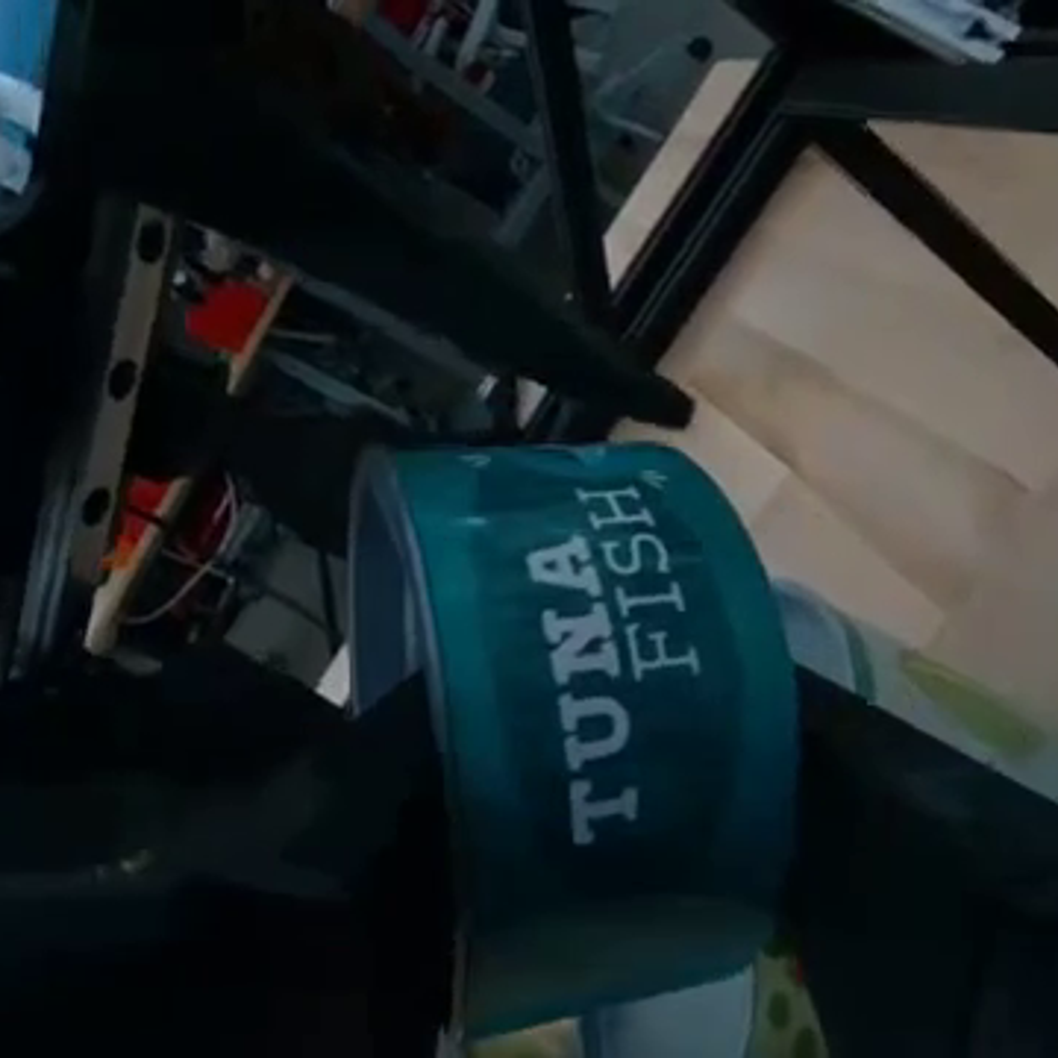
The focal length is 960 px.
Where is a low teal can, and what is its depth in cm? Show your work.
Position in the image: (559, 577)
Endpoints: (517, 450), (646, 993)
Apparent size = √((646 - 517)² + (993 - 450)²) = 558 px
Real size ≈ 5.4 cm
Depth = focal length × real size / apparent size = 960 × 5.4 / 558 = 9.3 cm
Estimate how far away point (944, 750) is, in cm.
8.0
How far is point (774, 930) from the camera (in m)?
0.090
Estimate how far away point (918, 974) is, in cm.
7.0
